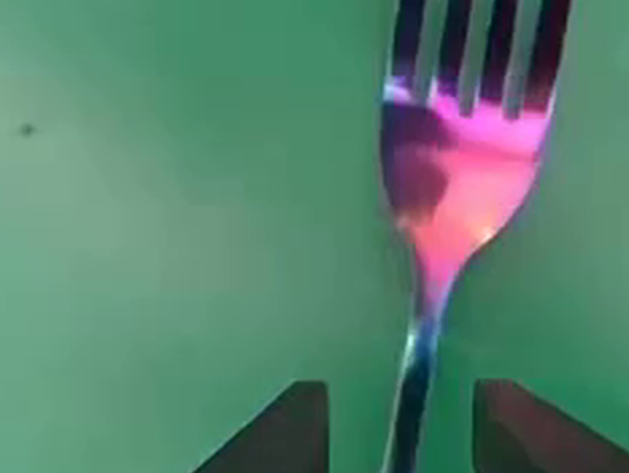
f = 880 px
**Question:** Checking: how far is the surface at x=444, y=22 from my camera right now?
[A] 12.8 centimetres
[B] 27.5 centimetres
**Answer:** A

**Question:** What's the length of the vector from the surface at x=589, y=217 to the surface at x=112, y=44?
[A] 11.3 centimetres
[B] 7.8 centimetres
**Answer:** B

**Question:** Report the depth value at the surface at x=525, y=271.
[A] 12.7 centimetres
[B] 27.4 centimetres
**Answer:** A

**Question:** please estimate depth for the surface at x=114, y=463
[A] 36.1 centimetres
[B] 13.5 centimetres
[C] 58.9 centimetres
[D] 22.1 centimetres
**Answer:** B

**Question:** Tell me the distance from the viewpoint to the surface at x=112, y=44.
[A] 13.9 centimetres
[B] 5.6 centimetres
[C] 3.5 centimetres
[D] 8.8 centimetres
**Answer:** A

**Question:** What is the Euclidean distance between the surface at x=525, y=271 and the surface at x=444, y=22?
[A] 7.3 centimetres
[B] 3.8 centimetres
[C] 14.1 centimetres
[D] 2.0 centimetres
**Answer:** B

